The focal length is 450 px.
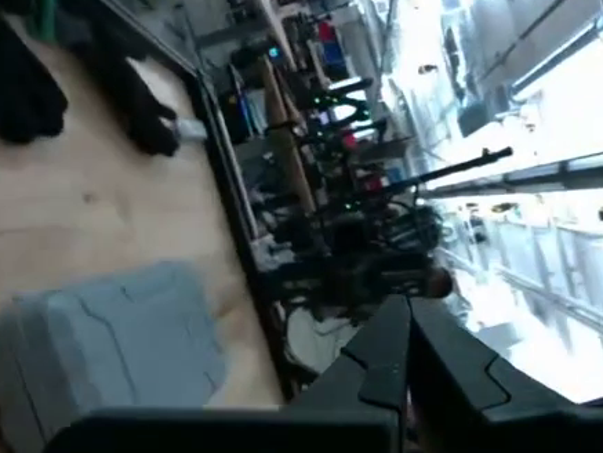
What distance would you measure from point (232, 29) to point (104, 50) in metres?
2.946

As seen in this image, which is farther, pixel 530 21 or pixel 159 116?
pixel 530 21

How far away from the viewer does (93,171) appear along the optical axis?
1.282 feet

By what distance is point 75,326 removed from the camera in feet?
0.825

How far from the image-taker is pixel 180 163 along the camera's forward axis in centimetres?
57.7

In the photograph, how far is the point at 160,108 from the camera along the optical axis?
1.718ft

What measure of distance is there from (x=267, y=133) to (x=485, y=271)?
3.222m

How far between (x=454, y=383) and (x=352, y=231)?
541 millimetres

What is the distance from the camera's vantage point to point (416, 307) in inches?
3.74

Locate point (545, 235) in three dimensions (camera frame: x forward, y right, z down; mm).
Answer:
(3744, 2185, 79)

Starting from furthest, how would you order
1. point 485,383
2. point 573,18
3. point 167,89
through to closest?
point 573,18
point 167,89
point 485,383

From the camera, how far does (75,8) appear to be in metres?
0.421

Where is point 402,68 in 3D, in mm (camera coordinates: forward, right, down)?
(4658, 1072, -1670)

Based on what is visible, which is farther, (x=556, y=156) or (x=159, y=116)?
(x=556, y=156)

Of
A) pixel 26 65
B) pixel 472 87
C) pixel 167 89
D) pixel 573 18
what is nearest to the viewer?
pixel 26 65

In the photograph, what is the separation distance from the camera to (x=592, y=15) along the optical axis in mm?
2706

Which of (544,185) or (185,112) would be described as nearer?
(185,112)

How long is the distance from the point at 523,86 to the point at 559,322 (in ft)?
6.853

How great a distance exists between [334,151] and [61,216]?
265.8 cm

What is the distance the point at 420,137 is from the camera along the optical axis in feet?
15.534

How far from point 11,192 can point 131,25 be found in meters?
0.311

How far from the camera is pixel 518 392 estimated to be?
5.7cm

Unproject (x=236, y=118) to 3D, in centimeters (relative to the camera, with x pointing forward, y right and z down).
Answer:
(248.2, -33.7, -58.1)
